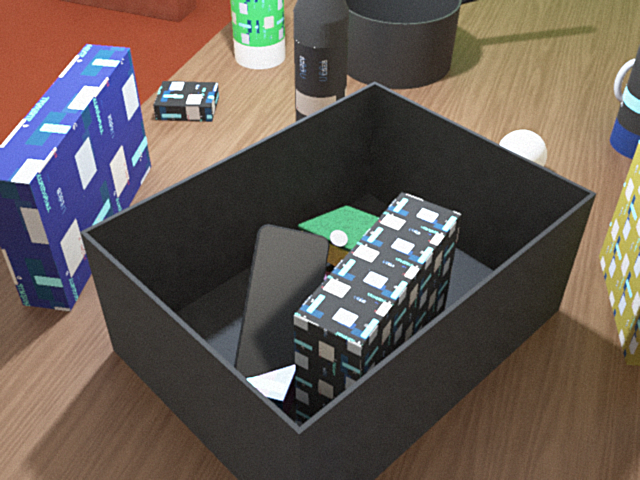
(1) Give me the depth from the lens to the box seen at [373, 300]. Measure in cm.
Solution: 62.5 centimetres
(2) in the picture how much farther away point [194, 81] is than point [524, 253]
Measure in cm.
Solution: 55.5 centimetres
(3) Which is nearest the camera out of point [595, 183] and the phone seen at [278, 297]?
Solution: the phone seen at [278, 297]
